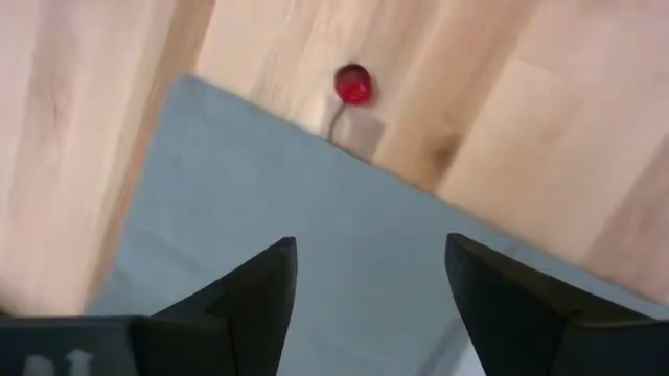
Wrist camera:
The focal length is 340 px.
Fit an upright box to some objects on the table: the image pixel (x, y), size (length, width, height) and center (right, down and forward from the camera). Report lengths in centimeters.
red cherry: [353, 85], [2.2, 2.0, 1.7], [1.2, -5.9, 19.4] cm

